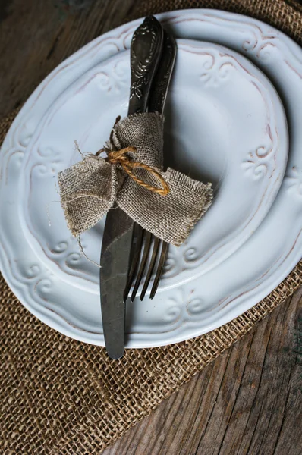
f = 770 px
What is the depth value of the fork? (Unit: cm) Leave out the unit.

53.3

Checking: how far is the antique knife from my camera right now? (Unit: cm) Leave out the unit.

53.6

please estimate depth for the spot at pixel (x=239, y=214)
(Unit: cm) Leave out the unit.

51.5

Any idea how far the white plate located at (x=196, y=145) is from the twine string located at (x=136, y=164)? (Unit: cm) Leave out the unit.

6.4

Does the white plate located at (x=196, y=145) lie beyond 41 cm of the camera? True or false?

True.

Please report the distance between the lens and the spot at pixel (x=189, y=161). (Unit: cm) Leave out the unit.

56.1

